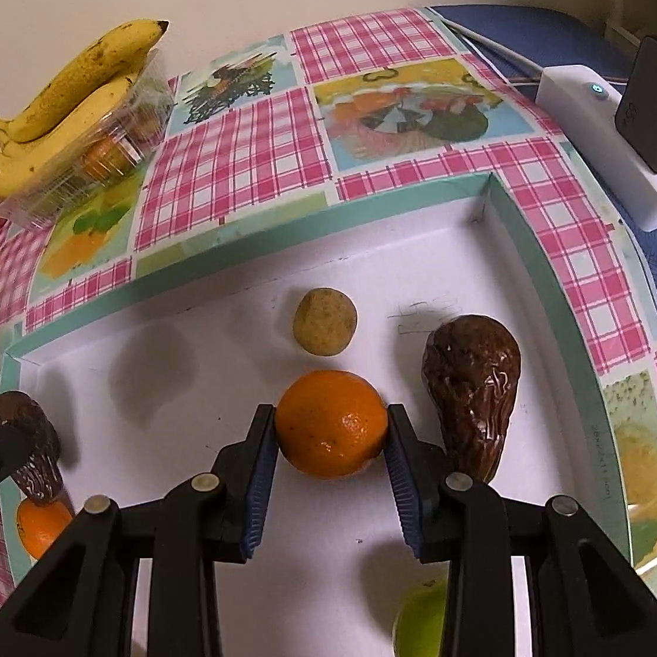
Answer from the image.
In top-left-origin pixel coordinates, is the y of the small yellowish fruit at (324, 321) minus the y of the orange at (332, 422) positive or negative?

Negative.

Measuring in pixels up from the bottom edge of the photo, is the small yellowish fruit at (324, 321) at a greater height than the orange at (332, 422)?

Yes.

